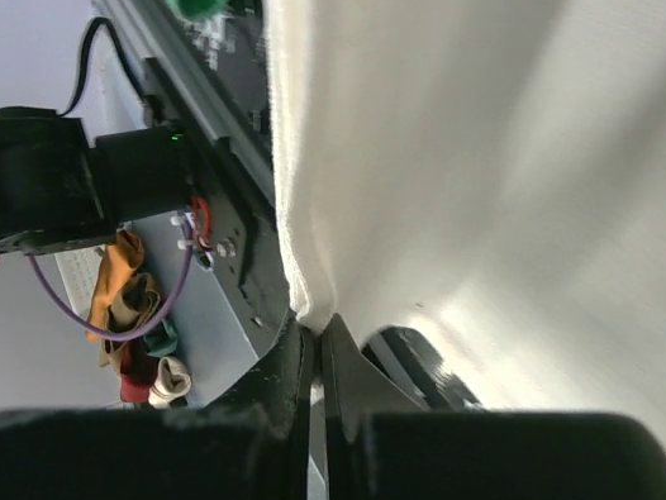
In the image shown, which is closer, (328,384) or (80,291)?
(328,384)

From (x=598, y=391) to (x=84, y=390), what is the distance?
3.820ft

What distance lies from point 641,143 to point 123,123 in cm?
57.3

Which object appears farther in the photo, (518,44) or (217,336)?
(217,336)

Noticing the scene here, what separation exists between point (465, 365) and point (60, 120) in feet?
0.935

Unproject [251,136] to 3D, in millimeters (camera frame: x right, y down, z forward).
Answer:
(-49, -68, 295)

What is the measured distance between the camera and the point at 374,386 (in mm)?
87

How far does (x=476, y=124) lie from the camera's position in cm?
14.8

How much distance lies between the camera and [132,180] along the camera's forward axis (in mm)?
336

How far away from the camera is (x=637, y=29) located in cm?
10.6

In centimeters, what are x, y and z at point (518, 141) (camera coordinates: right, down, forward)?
(5.2, -3.1, 14.1)

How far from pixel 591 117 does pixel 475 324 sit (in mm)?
80

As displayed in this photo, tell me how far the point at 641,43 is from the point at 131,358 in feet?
2.094

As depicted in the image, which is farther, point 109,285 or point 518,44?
point 109,285

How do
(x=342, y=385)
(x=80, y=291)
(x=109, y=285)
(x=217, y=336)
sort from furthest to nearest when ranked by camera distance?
(x=80, y=291) > (x=109, y=285) > (x=217, y=336) > (x=342, y=385)

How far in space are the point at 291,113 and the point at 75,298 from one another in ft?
2.634

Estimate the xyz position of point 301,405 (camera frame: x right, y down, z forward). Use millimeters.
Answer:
(-5, 25, 79)

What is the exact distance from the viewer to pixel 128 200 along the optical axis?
0.338 meters

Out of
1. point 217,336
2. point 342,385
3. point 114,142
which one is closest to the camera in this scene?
point 342,385

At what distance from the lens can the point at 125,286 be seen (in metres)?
0.635

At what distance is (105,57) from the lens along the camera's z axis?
555 millimetres

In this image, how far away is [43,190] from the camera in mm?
293

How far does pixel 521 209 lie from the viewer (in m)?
0.147
